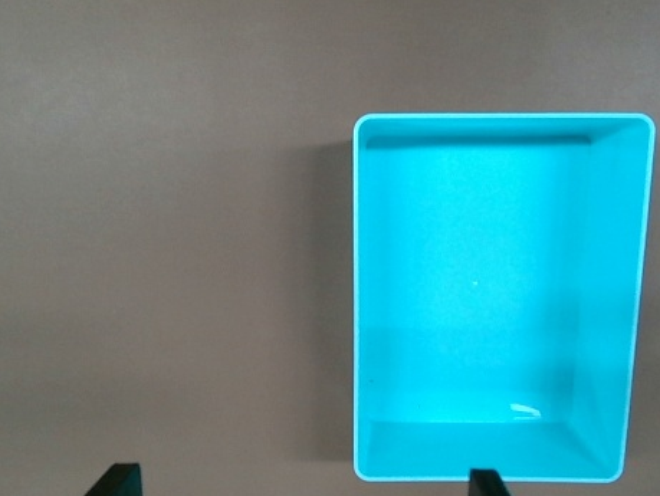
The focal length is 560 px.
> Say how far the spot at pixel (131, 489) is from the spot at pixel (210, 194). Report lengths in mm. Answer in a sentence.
The spot at pixel (131, 489) and the spot at pixel (210, 194) sit about 440 mm from each other.
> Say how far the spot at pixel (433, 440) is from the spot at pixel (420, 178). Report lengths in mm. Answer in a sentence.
The spot at pixel (433, 440) and the spot at pixel (420, 178) sit about 257 mm from each other.
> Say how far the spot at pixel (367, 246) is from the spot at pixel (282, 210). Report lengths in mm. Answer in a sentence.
The spot at pixel (367, 246) and the spot at pixel (282, 210) sit about 91 mm from each other.
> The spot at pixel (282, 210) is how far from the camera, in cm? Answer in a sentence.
The camera sees the spot at pixel (282, 210) at a depth of 55.8 cm.
